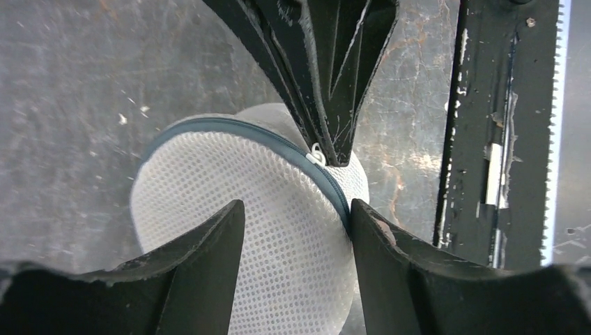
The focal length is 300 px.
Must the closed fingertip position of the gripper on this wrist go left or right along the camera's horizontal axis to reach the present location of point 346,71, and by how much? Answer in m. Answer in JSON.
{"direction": "right", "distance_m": 0.023}

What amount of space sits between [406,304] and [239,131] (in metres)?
0.112

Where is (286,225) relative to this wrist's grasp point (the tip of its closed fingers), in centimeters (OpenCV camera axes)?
(-0.5, 1.0, 0.3)

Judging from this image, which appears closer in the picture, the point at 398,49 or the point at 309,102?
the point at 309,102

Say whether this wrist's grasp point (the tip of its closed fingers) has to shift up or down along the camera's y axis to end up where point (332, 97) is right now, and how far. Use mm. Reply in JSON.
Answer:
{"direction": "up", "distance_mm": 50}

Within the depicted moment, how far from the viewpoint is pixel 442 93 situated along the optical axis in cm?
34.6

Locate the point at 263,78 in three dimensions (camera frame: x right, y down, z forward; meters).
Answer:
(-0.041, -0.100, 0.335)

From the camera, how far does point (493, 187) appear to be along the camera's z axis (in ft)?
1.095

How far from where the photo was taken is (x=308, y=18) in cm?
10.0

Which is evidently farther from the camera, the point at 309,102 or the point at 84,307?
the point at 309,102

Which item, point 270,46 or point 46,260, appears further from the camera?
point 46,260

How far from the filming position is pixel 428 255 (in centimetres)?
8.1

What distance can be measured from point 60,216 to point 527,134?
514 mm

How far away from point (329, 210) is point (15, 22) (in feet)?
1.351

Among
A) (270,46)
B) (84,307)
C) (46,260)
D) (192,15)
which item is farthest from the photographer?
(192,15)

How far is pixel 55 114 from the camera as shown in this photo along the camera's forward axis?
0.316 m

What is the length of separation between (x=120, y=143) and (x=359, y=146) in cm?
25.6

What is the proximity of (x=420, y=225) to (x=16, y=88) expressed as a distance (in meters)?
0.455

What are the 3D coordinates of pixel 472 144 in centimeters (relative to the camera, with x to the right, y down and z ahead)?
(19.6, -2.7, 34.0)

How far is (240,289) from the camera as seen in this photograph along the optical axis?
0.172m

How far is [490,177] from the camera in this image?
0.335 meters

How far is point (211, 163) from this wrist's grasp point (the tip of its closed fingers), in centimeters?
5.3

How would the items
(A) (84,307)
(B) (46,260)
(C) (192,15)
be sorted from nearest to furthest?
1. (A) (84,307)
2. (B) (46,260)
3. (C) (192,15)

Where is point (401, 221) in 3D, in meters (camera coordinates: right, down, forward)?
(0.109, 0.057, 0.324)

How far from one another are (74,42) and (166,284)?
1.248 feet

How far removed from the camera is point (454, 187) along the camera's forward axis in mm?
333

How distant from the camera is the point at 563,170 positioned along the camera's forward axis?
340mm
